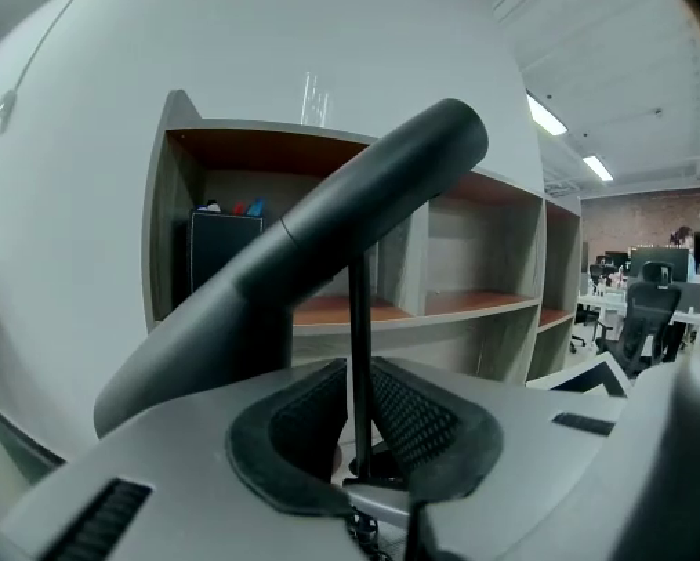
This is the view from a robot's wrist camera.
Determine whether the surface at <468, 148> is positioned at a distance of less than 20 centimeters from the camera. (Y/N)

Y

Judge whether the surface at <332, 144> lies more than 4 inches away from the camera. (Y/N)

Y

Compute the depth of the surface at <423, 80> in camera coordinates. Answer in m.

0.36 meters

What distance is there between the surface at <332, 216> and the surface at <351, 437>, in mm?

500 millimeters

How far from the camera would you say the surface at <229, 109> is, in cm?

28 centimeters

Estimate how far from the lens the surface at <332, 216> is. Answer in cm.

8 centimeters

